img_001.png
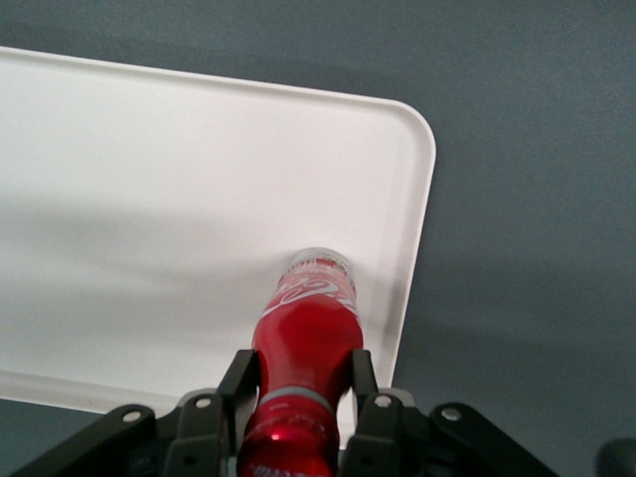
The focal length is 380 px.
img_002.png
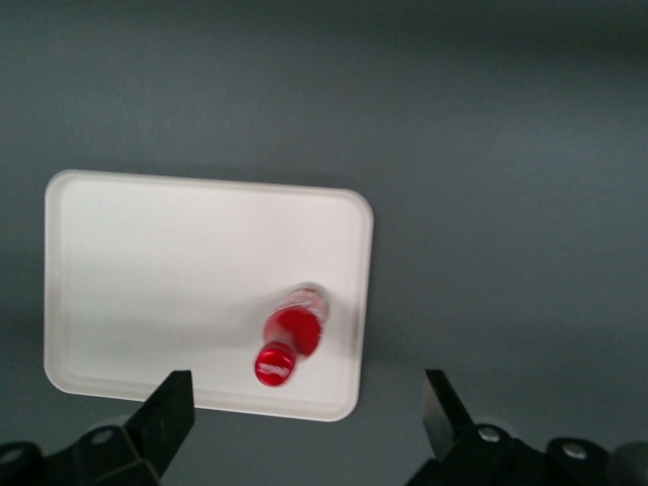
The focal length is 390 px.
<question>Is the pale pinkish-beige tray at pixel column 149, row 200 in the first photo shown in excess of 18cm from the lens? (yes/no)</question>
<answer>yes</answer>
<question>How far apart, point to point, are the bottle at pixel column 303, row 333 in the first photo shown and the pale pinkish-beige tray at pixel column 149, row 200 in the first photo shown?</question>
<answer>~17.7cm</answer>
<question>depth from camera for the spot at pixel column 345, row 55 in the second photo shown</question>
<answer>~40.4cm</answer>
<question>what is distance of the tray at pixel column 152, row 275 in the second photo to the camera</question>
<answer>~43.5cm</answer>
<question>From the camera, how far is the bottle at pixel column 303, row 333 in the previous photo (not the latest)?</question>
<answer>~16.2cm</answer>
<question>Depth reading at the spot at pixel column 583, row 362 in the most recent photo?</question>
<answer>~42.3cm</answer>
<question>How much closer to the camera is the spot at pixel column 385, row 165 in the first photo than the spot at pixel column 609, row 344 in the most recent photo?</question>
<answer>15.3cm</answer>
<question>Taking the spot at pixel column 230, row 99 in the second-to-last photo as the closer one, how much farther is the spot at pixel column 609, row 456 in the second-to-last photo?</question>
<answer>~5.3cm</answer>
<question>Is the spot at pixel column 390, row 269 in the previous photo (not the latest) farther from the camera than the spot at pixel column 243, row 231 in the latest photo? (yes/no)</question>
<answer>no</answer>
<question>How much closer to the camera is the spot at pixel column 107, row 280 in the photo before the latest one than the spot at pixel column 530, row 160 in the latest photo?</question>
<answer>11.6cm</answer>
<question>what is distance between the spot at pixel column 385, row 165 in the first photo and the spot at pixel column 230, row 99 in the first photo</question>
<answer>~11.5cm</answer>
